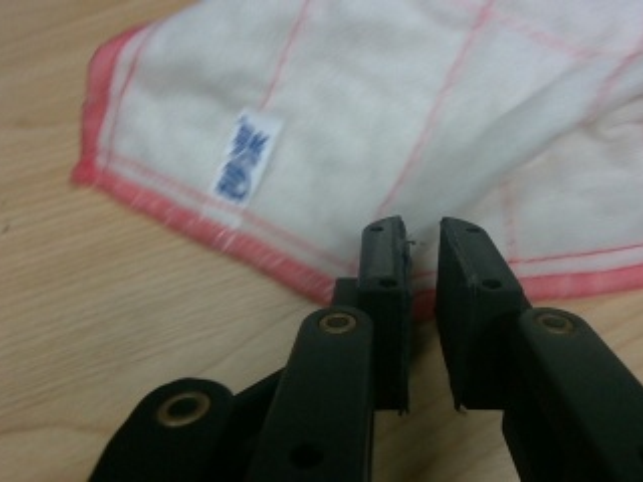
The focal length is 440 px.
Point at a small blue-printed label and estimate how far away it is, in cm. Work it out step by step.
Position in the image: (260, 125)
Edges: (230, 200), (262, 116)
Size in pixels = sqrt((262 - 230)^2 + (200 - 116)^2) = 90 px
Real size ≈ 2.6 cm
Distance = focal length * real size / size in pixels = 440 * 2.6 / 90 = 12.7 cm
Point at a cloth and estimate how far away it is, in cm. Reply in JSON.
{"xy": [585, 125], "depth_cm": 12.3}
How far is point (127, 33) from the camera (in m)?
0.15
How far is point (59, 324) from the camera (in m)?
0.12
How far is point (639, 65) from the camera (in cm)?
12.9
